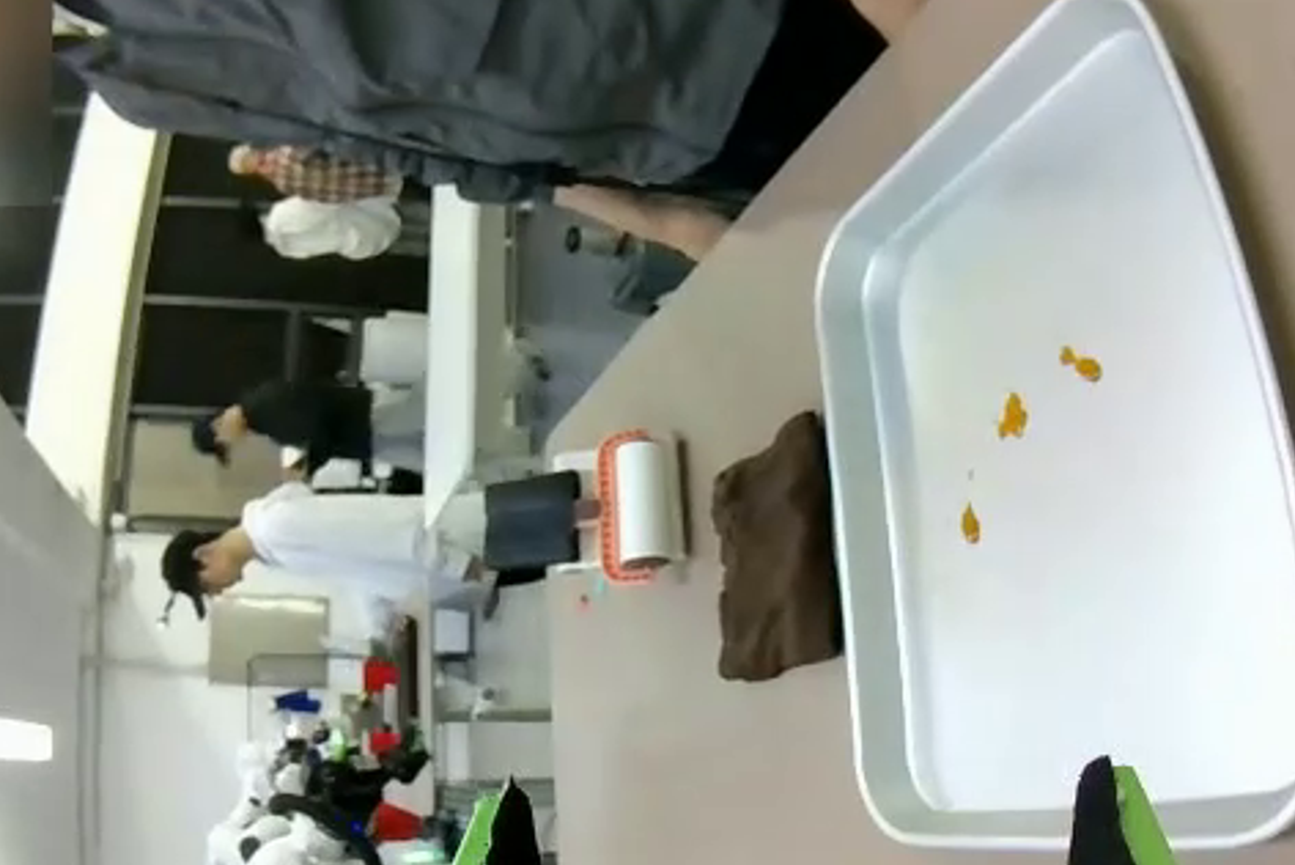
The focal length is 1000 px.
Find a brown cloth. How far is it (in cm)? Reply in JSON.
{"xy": [769, 495], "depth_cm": 67.5}
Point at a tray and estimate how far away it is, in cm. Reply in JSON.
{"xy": [1129, 616], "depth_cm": 37.7}
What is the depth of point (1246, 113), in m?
0.31
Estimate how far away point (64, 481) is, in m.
5.18
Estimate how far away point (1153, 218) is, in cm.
36.4
